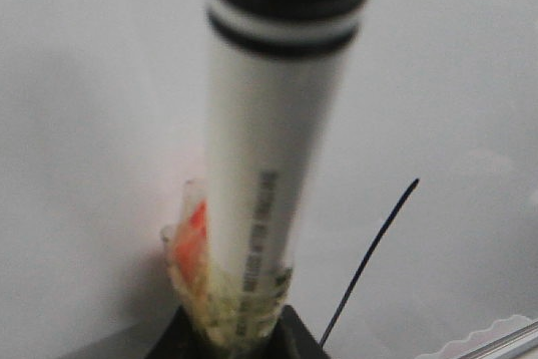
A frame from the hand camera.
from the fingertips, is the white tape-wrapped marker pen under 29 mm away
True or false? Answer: False
